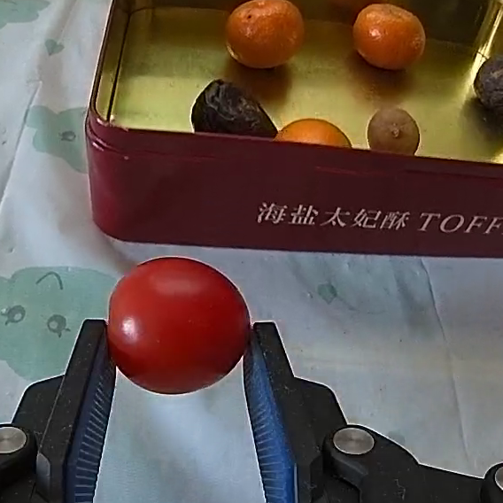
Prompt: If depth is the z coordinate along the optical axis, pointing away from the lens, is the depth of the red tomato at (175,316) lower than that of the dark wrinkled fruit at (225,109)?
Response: yes

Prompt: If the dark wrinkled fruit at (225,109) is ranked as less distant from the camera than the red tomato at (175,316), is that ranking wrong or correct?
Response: wrong

